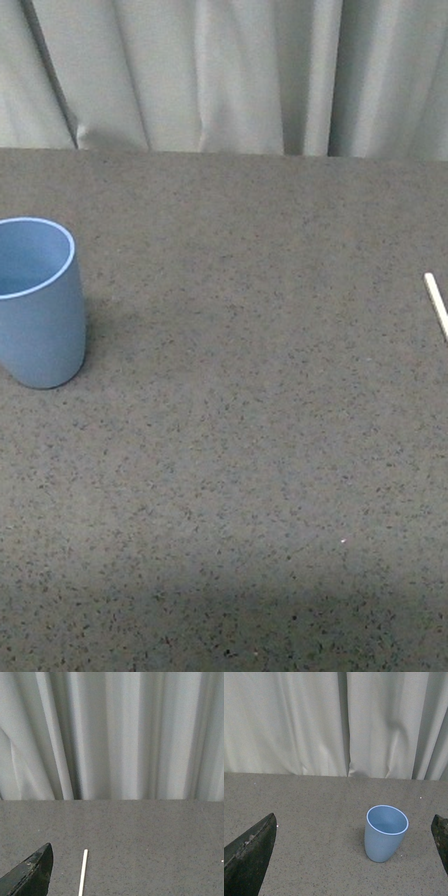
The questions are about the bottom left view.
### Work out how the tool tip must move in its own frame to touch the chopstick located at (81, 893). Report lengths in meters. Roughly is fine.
left by 0.09 m, then down by 0.28 m, then forward by 0.20 m

